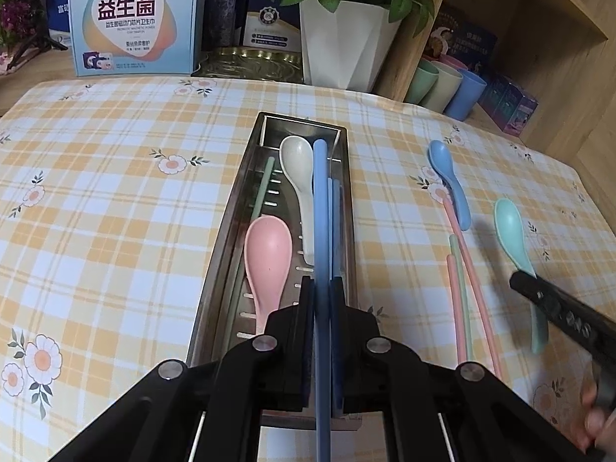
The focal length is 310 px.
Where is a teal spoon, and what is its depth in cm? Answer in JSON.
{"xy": [508, 222], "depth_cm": 25.0}
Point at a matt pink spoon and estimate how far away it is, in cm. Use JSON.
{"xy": [268, 240], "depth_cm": 23.1}
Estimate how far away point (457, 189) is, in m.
0.340
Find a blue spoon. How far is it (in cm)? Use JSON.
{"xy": [439, 157], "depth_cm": 39.0}
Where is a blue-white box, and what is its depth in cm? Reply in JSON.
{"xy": [136, 11], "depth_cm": 37.7}
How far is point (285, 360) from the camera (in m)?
0.076
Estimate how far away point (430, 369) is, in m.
0.072
